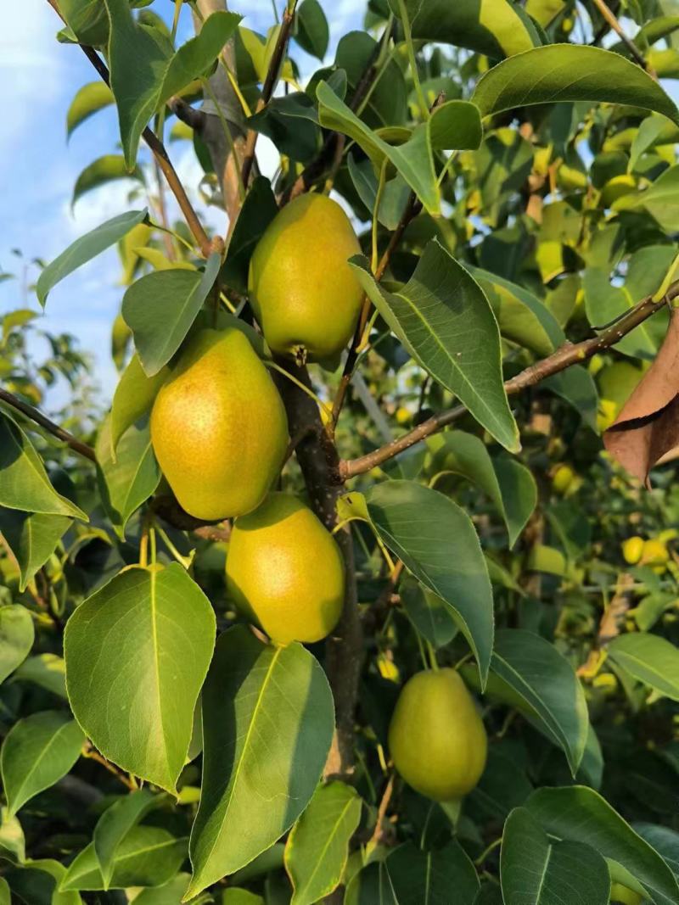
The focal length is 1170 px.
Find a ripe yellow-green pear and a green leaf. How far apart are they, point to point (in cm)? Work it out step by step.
Ripe yellow-green pear: pixel (220, 427), depth ≈ 50.6 cm
Green leaf: pixel (257, 751), depth ≈ 52.4 cm
Gap in the image plane ≈ 14.5 cm
Depth gap = 52.4 - 50.6 = 1.8 cm
Distance = √(gap in the image plane² + depth gap²) = √(14.5² + 1.8²) = 14.6 cm
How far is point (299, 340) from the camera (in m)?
0.55
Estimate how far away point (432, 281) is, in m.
0.51
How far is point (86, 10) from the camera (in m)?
0.49
